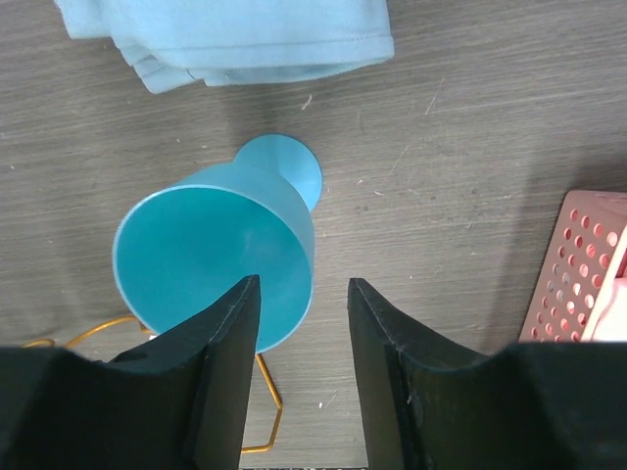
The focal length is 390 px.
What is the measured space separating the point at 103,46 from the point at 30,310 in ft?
0.894

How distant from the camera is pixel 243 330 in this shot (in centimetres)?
11.1

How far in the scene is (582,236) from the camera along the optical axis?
266mm

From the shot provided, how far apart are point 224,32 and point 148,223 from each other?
132 mm

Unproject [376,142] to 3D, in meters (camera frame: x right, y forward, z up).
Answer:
(0.052, 0.294, 0.074)

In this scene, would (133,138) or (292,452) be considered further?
(292,452)

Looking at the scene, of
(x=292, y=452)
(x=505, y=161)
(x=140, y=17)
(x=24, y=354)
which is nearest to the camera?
(x=24, y=354)

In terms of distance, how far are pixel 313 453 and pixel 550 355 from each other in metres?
0.462

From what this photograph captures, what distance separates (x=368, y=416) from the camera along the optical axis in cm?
10.0

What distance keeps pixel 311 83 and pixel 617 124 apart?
22.4cm

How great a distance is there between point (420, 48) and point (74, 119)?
27.2 centimetres

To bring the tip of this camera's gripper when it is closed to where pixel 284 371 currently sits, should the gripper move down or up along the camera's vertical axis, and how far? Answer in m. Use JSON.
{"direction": "down", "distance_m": 0.116}

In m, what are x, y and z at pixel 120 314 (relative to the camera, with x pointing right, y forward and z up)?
(-0.187, 0.379, -0.075)

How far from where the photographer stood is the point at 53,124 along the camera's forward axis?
0.310 metres

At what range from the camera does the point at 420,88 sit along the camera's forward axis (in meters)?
0.277

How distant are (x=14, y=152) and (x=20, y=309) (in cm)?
16.6

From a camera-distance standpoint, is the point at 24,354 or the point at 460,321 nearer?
the point at 24,354

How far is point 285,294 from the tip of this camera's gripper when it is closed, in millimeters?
29

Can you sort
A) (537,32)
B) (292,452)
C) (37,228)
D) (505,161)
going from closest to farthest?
(537,32) < (505,161) < (37,228) < (292,452)

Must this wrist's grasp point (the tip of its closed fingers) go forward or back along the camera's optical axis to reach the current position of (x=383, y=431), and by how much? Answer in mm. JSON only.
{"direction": "back", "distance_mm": 69}

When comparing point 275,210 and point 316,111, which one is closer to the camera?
point 275,210

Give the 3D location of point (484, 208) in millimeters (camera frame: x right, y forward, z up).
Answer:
(141, 307, 25)

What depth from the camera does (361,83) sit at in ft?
0.915

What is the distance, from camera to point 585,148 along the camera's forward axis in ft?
0.927

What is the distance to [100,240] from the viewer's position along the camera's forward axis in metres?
0.348

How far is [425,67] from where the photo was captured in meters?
0.271

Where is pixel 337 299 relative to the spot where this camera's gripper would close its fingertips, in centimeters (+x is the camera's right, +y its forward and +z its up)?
(2.9, 20.2, -3.6)
